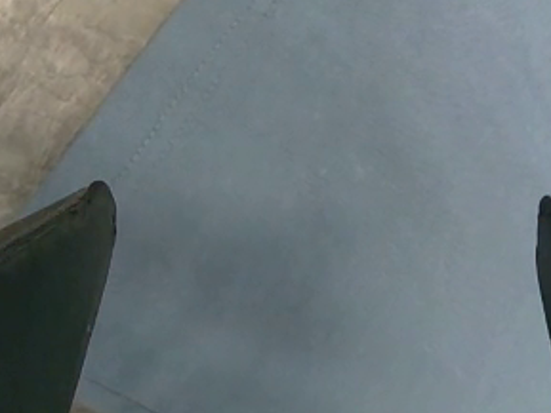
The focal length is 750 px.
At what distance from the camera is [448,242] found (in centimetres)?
26.6

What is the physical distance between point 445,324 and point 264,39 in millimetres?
123

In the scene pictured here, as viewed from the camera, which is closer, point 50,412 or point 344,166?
point 50,412

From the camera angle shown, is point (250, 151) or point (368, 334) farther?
point (368, 334)

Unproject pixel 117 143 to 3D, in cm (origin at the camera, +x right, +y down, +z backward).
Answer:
(-4.3, -1.8, -21.1)

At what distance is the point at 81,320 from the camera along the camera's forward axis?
14.1 centimetres

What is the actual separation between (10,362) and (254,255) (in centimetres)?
12.5

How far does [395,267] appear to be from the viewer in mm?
258

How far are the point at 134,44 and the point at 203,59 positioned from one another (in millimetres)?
20

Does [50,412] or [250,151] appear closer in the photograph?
[50,412]

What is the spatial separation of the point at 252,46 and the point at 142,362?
0.320 ft

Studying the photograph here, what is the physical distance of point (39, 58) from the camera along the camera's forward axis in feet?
0.654

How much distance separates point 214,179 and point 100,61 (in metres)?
0.047

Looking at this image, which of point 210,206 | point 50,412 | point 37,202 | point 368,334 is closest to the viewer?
point 50,412

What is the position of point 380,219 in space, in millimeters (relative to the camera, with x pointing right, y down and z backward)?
(36, 4, -252)

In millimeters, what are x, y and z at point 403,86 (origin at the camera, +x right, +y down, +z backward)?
(43, -41, -248)

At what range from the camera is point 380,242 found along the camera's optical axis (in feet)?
0.832

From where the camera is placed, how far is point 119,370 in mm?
223

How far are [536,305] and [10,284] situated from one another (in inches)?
8.96

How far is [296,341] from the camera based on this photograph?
0.807 ft

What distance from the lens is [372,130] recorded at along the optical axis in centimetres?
24.5

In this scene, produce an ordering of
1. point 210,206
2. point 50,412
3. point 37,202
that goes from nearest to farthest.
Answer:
point 50,412, point 37,202, point 210,206

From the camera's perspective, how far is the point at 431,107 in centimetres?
25.4
